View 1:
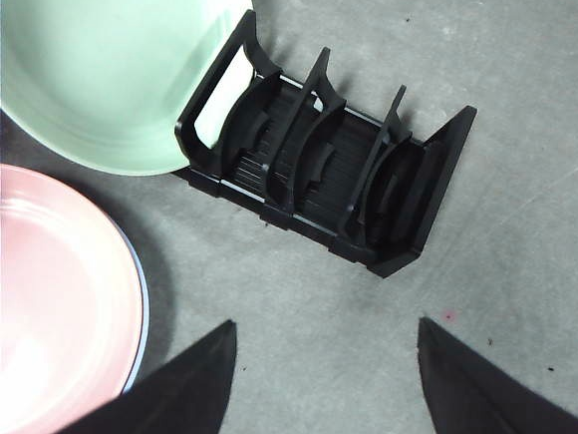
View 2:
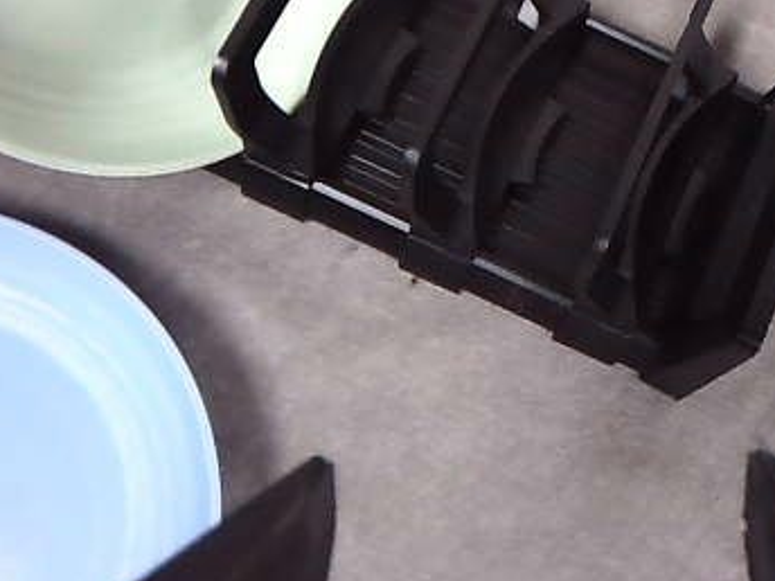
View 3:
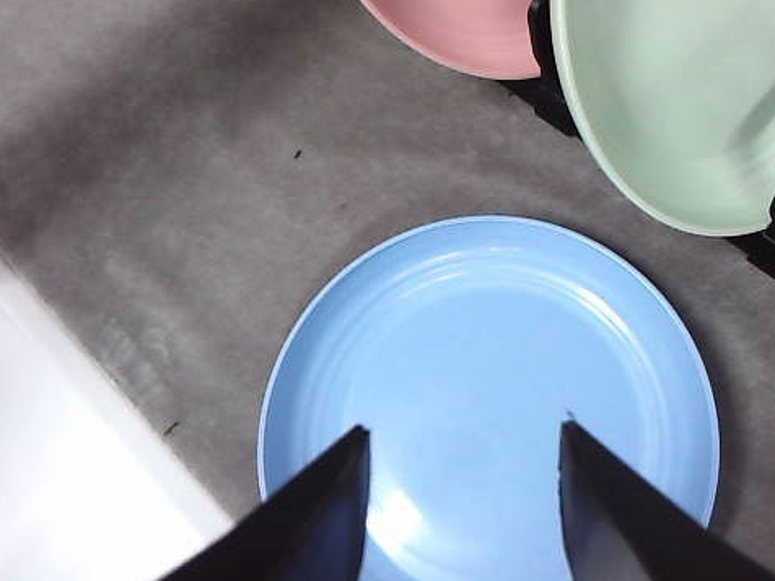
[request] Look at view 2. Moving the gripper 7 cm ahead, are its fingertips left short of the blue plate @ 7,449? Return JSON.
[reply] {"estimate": true}
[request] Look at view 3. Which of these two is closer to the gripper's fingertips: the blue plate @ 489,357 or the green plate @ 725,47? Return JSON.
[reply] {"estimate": "blue plate"}
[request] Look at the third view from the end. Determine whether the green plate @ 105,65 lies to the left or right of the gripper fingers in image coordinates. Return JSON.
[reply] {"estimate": "left"}
